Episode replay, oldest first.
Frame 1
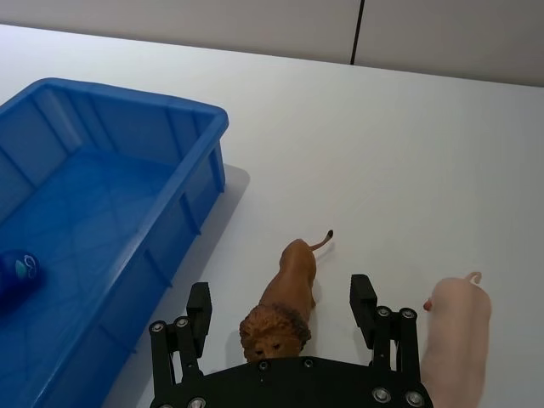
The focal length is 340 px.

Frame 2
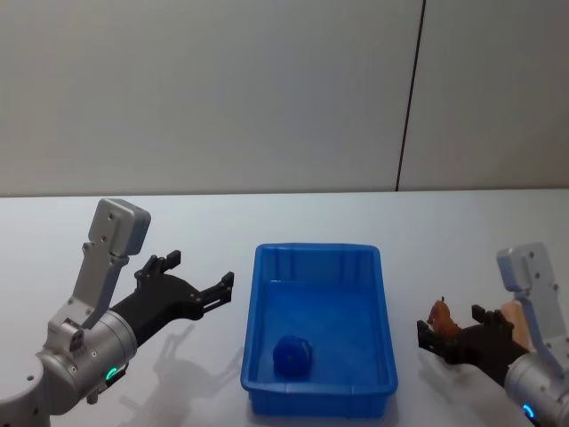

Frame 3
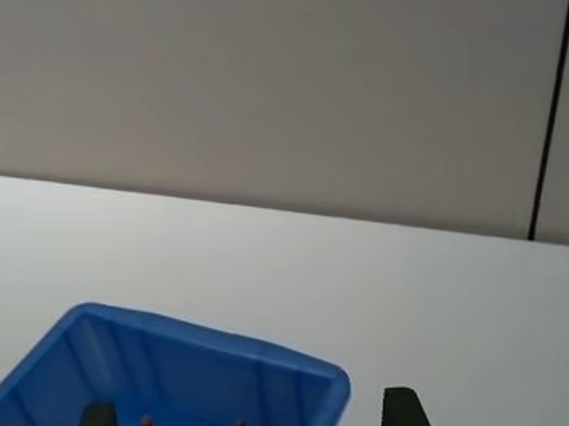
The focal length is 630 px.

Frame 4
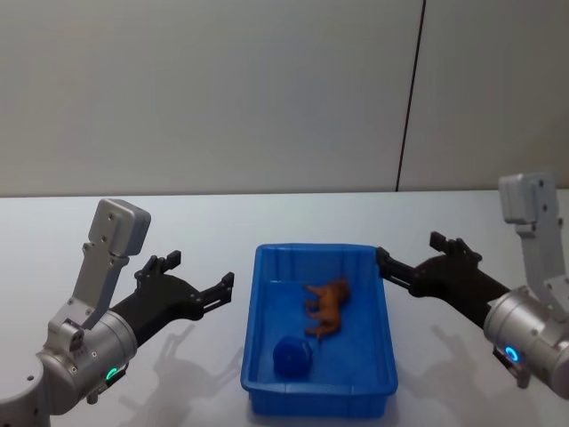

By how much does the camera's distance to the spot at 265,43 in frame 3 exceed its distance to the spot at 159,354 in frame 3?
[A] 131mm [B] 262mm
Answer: A
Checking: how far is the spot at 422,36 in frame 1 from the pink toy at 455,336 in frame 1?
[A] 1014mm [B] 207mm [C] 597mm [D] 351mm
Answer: D
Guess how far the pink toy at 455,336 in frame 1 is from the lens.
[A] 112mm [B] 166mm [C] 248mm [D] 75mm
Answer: B
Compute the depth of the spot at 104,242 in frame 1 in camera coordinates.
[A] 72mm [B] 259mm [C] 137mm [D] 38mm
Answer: B
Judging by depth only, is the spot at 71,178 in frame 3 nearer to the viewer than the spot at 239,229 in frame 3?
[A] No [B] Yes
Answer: A
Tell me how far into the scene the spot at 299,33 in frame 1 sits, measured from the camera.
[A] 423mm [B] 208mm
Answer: A
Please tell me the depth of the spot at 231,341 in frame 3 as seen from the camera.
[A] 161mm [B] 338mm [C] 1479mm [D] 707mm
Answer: B
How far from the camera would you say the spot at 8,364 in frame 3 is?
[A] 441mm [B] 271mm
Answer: A
